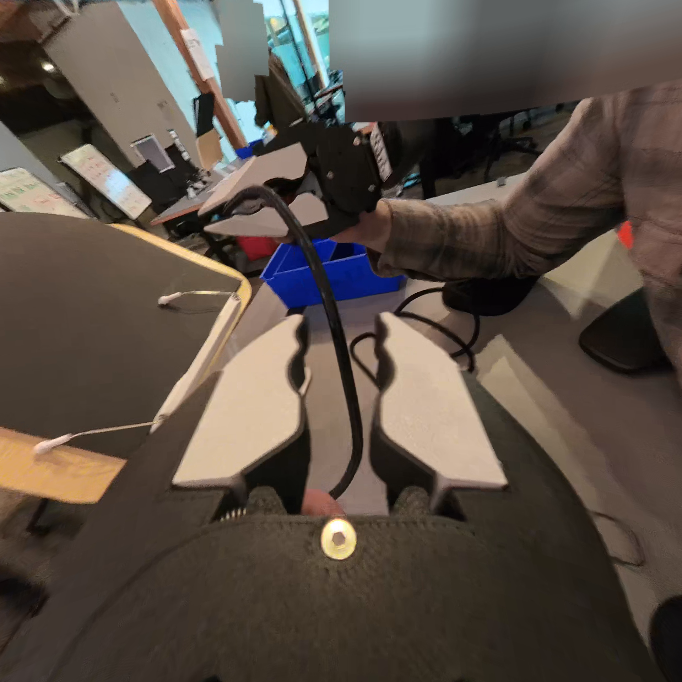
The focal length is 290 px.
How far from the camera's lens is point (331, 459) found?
1.266 feet

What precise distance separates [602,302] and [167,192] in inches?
133.90

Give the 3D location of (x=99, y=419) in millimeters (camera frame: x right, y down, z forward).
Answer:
(-230, 75, 274)

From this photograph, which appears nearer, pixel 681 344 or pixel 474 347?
pixel 681 344

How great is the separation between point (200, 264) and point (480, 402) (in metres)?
0.467

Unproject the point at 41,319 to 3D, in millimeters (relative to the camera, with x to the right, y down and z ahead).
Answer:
(-323, -23, 309)

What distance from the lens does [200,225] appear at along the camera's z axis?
2.376 m

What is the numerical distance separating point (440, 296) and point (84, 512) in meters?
1.981

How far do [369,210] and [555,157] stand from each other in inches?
8.56

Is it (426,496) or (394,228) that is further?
(394,228)

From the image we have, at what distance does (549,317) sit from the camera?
1.352 feet

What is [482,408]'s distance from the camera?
0.079m

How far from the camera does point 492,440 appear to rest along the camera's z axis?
0.070 meters

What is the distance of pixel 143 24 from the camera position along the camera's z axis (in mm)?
4836

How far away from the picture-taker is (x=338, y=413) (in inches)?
16.96

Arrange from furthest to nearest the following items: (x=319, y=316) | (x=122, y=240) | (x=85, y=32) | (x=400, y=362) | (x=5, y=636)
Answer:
(x=85, y=32), (x=5, y=636), (x=319, y=316), (x=122, y=240), (x=400, y=362)

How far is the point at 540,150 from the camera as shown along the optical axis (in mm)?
2350

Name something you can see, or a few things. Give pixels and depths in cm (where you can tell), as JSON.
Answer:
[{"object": "grey table", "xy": [553, 424], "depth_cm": 31.9}, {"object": "blue bin", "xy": [332, 273]}]
